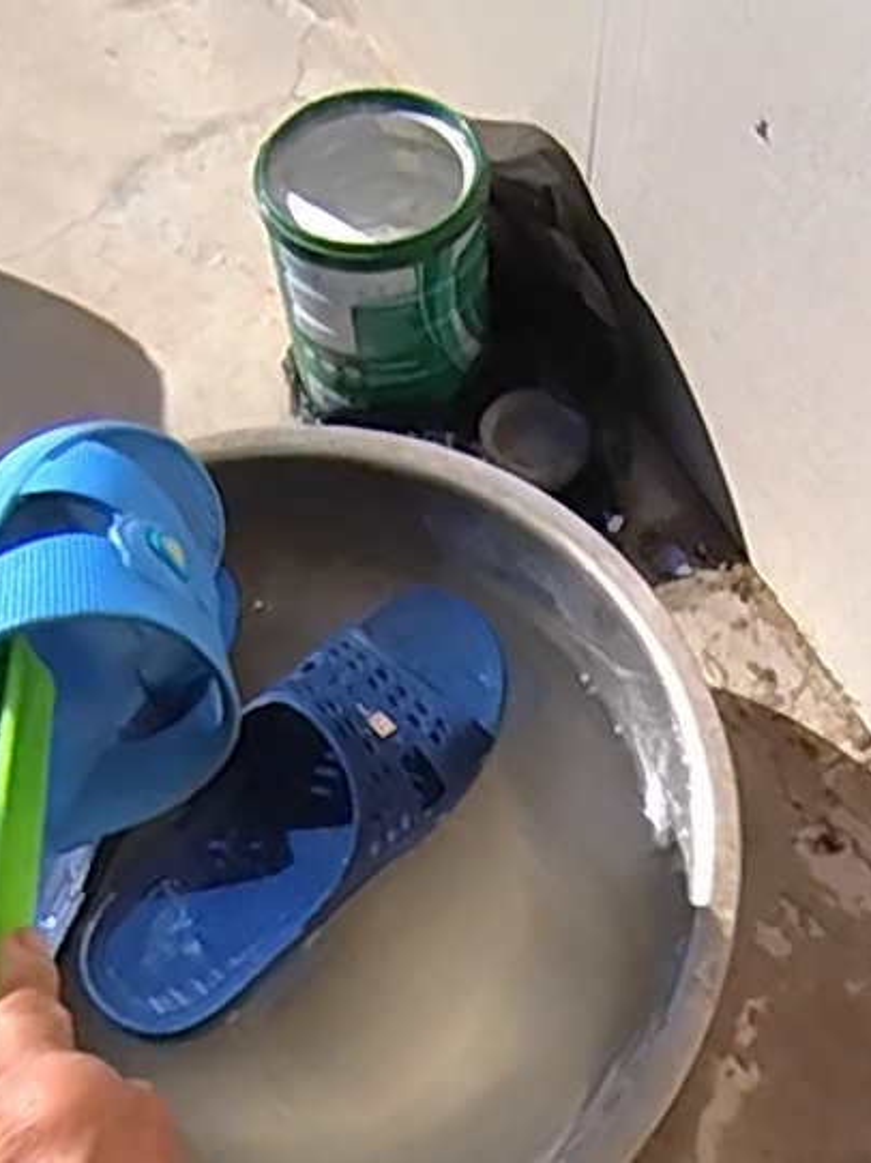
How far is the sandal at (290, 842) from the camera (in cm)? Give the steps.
Edges: (84, 994), (493, 631)
Physical size ≈ 25.5 cm
Apparent size = sqrt((493 - 84)^2 + (994 - 631)^2) = 547 px
Focal length ≈ 1320 px
Distance from the camera = focal length * physical size / apparent size = 1320 * 25.5 / 547 = 61.5 cm
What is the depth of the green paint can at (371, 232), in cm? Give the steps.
Edges: (371, 87), (371, 411)
Physical size ≈ 19.7 cm
Apparent size = 411 - 87 = 324 px
Distance from the camera = focal length * physical size / apparent size = 1320 * 19.7 / 324 = 80.3 cm
